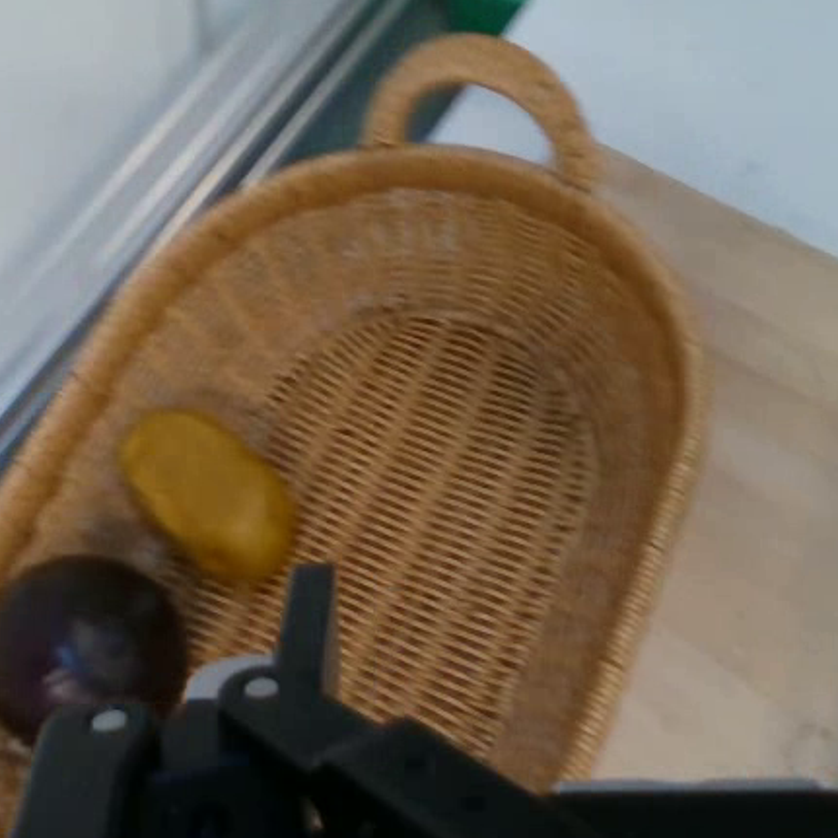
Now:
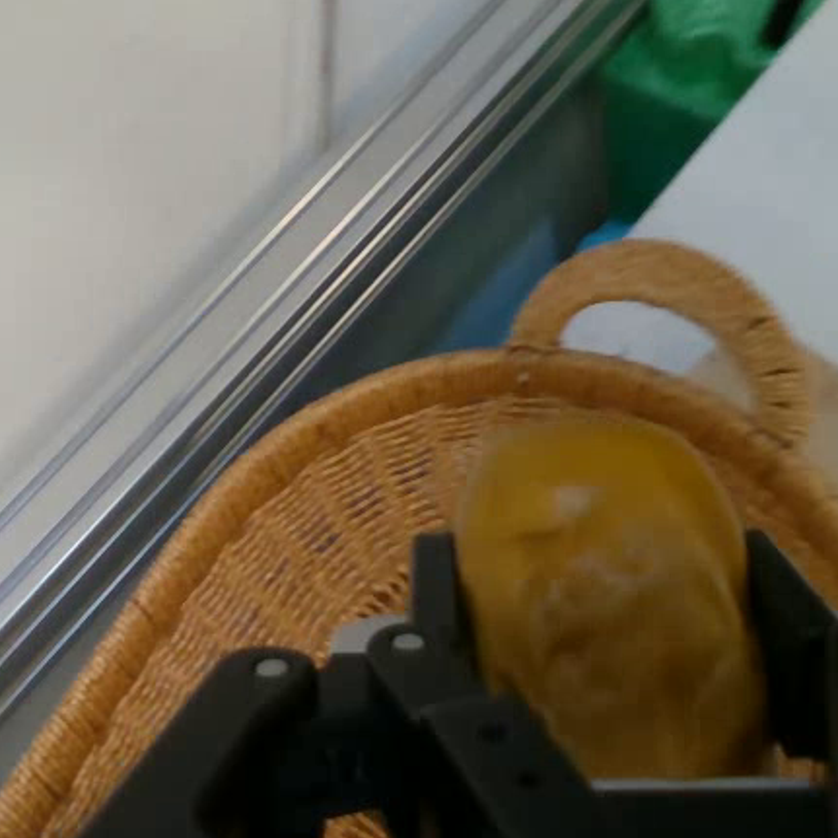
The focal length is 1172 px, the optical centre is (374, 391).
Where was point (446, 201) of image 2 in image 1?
[316, 89]
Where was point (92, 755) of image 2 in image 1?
[49, 503]
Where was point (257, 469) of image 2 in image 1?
[168, 266]
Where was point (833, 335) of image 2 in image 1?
[634, 142]
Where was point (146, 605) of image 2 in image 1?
[84, 376]
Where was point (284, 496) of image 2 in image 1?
[195, 295]
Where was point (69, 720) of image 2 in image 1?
[28, 466]
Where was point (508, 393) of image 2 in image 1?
[369, 191]
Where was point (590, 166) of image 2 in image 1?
hidden
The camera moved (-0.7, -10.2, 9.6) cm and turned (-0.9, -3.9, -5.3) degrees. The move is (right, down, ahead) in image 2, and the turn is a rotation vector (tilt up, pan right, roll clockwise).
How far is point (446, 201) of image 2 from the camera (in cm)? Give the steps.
Same point in image 1: (316, 89)
Lens distortion: small
With the camera's turn undone = (316, 89) rotated by (0.9, 3.9, 5.3) degrees = (425, 69)
Disparity in y = 69 − 201 = -132 px
Pixels from centre = 69 − 391 = -322 px
Depth = (focal length × move down − pixels from centre × move ahead) / disparity = (1172 × (-10.2) − (-322) × 9.6) / (-132) = (-11954.4 − (-3091.2)) / (-132) = -8863.2 / (-132) = 67.1 cm
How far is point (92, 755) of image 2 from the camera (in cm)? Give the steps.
Same point in image 1: (49, 503)
Lens distortion: small
With the camera's turn undone = (49, 503) rotated by (0.9, 3.9, 5.3) degrees = (126, 456)
Disparity in y = 456 − 755 = -299 px
Pixels from centre = 456 − 391 = 65 px
Depth = (focal length × move down − pixels from centre × move ahead) / disparity = (1172 × (-10.2) − 65 × 9.6) / (-299) = (-11954.4 − 624) / (-299) = -12578.4 / (-299) = 42.1 cm
